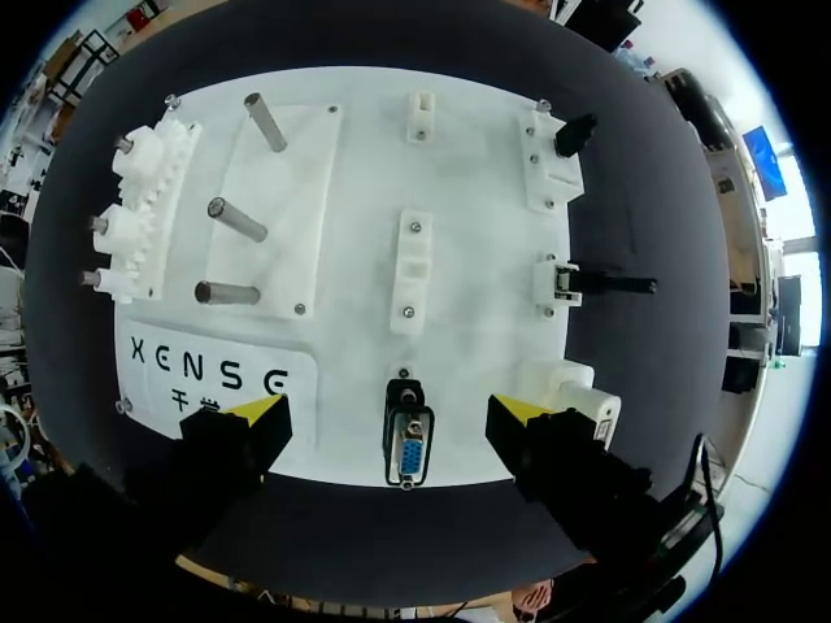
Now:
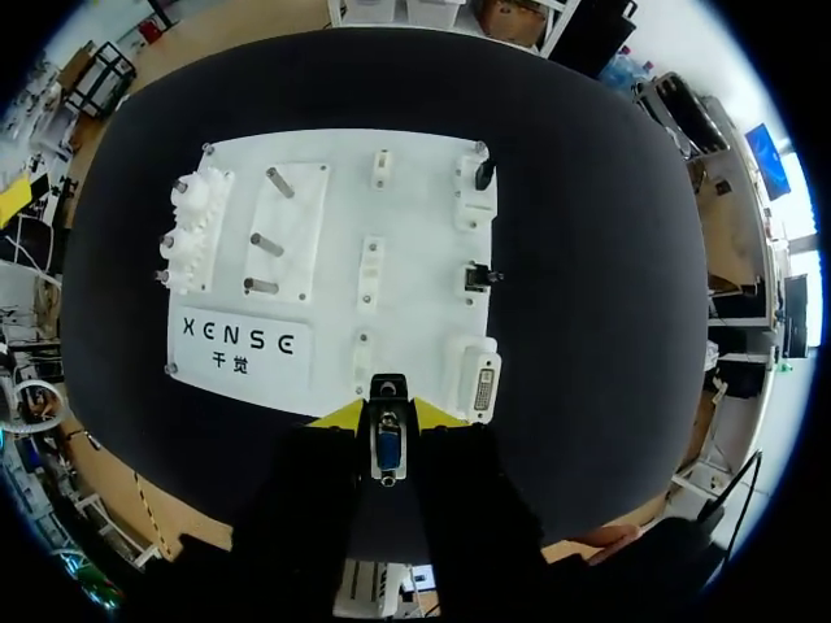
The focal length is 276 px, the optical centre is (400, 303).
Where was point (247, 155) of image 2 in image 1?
[222, 102]
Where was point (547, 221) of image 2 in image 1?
[615, 210]
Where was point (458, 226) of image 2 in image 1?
[532, 205]
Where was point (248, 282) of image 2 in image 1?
[203, 287]
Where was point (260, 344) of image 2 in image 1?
[236, 383]
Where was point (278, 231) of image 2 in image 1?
[260, 203]
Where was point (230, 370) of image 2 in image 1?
hidden
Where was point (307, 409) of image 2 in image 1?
[311, 473]
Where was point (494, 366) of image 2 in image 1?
[612, 415]
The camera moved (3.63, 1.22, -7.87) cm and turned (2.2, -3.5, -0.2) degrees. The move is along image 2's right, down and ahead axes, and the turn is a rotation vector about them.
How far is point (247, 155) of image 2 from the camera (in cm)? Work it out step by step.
In image 1: (222, 102)
Lens distortion: too large to triangulate
Estimated depth ≈ 21.1 cm
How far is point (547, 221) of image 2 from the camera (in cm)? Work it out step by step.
In image 1: (615, 210)
Lens distortion: too large to triangulate
Estimated depth ≈ 22.6 cm
